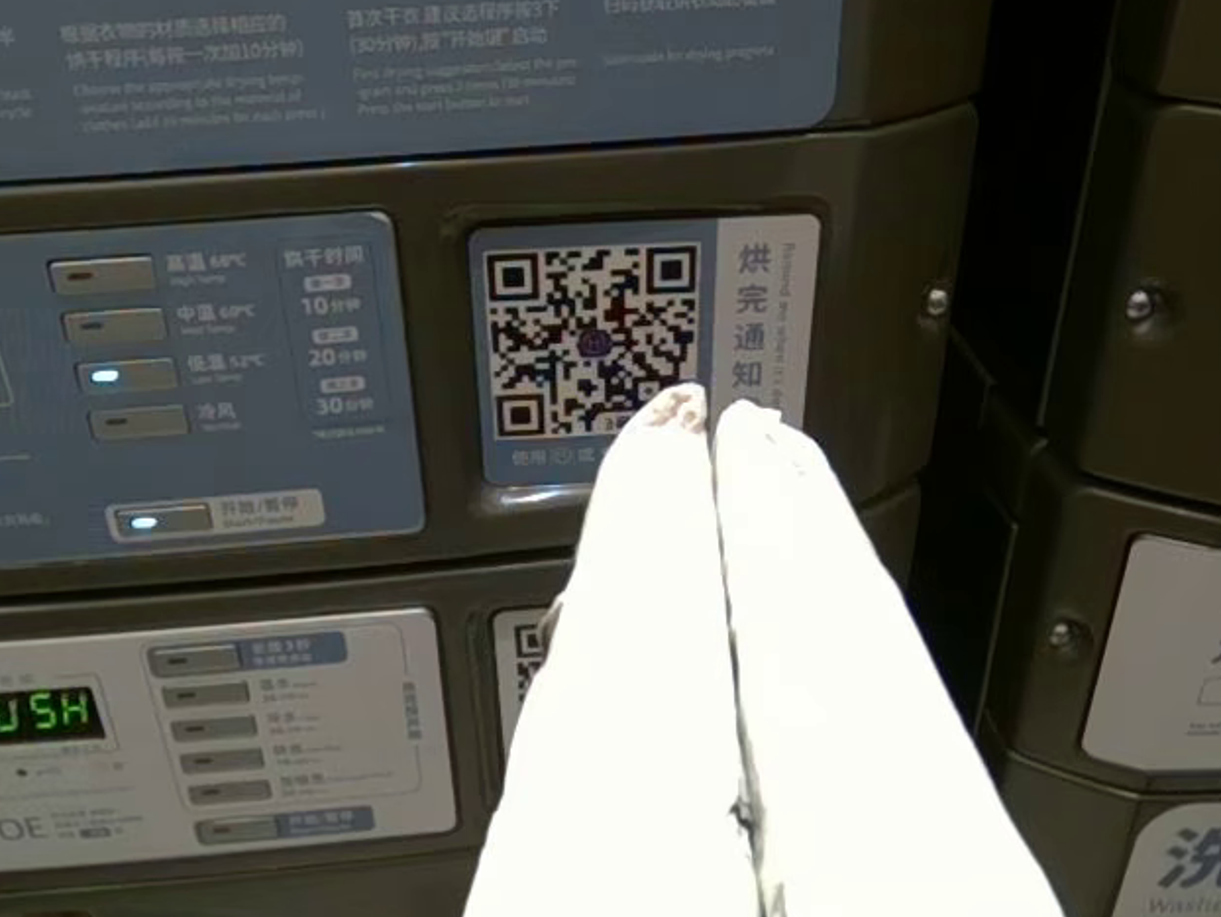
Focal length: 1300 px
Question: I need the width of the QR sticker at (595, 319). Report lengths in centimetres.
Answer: Somewhere near 6.2 cm.

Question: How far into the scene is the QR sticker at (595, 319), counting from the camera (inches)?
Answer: 14.9 in, roughly.

